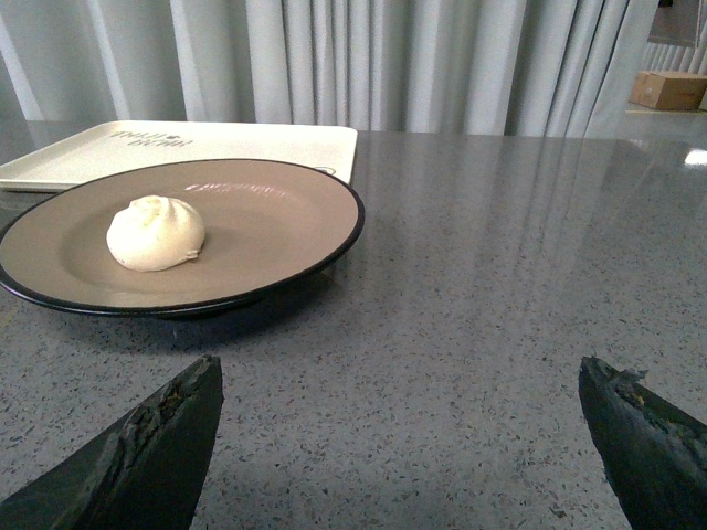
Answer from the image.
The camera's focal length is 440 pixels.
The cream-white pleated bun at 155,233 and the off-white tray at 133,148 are 40.8 centimeters apart.
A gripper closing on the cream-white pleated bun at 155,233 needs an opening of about 5.7 centimeters.
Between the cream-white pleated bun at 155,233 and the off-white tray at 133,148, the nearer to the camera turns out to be the cream-white pleated bun.
